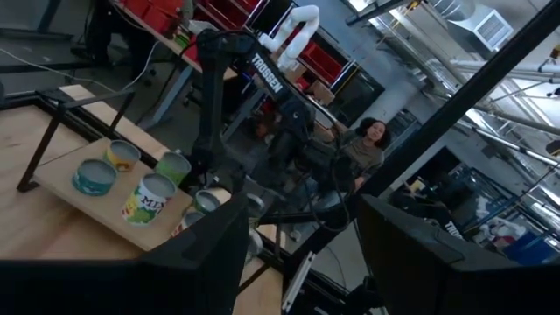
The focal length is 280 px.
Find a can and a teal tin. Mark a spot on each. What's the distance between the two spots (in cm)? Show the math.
Can: pixel (152, 193), depth ~ 47.8 cm
Teal tin: pixel (94, 178), depth ~ 49.3 cm
Difference across the image ~ 11.4 cm
Depth difference = 49.3 - 47.8 = 1.5 cm
Distance = sqrt(difference across the image**2 + depth difference**2) = sqrt(11.4**2 + 1.5**2) = 11.5 cm
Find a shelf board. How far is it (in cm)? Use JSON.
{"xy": [101, 206], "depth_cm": 49.5}
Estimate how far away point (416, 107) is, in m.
4.64
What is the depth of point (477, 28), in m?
2.99
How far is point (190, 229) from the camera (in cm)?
7.4
